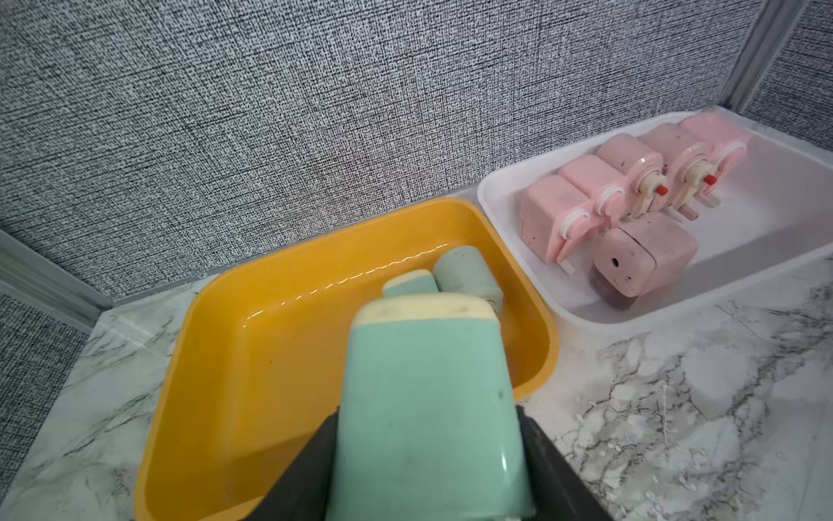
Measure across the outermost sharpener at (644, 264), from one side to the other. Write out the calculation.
Actual size ~ 6.8 cm
Edges: (620, 224), (658, 287)
Size in the image = sqrt((658 - 620)**2 + (287 - 224)**2) = 74 px
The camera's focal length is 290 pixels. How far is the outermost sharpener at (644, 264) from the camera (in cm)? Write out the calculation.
Distance from the camera = focal length * actual size / size in the image = 290 * 6.8 / 74 = 26.6 cm
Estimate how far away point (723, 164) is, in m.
0.350
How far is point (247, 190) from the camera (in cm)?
45.9
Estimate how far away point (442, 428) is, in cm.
6.9
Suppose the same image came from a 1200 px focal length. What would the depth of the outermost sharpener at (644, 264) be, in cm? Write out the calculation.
Distance from the camera = focal length * actual size / size in the image = 1200 * 6.8 / 74 = 110.3 cm
